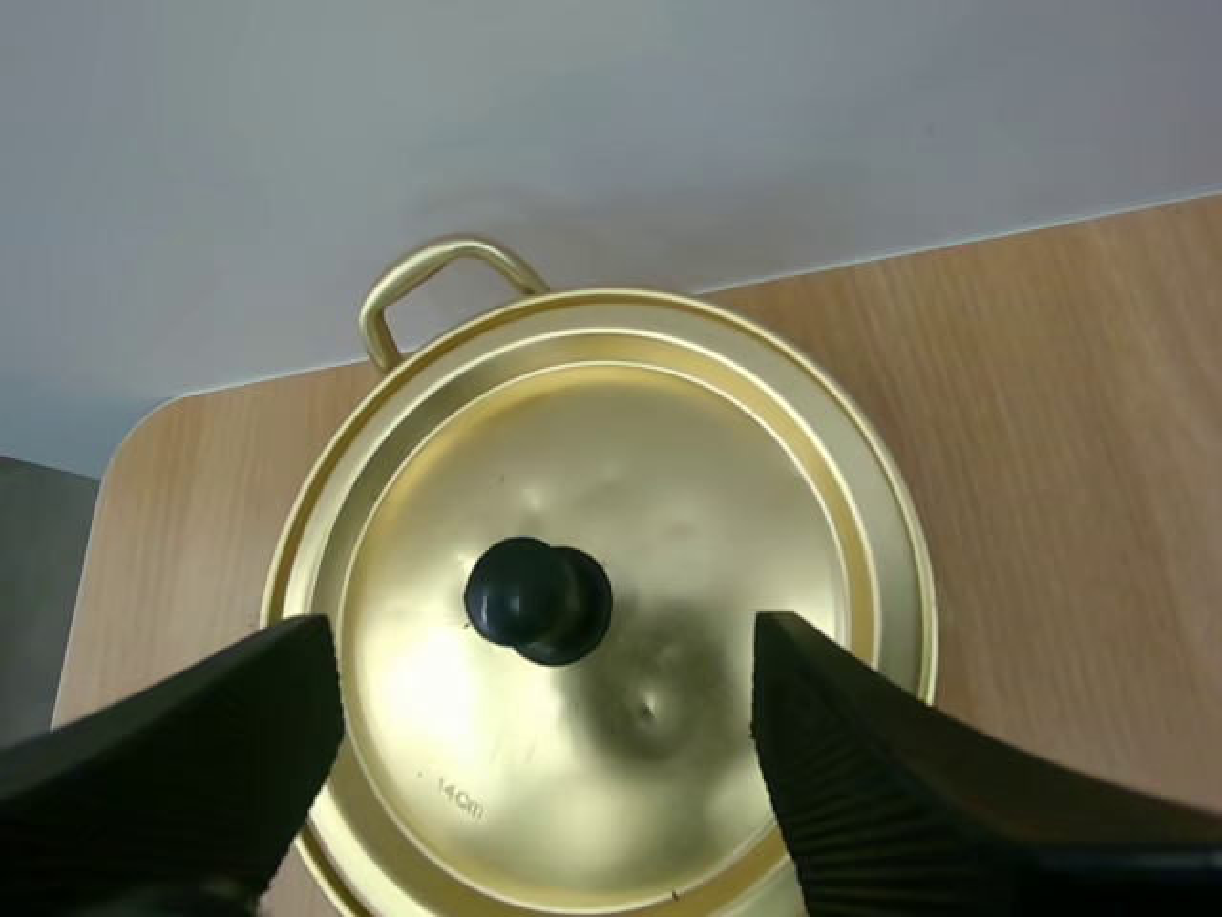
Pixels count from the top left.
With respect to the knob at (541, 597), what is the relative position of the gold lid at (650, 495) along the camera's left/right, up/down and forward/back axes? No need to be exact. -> Right 2 cm; up 2 cm; forward 3 cm.
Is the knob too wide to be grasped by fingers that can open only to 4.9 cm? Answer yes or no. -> No.
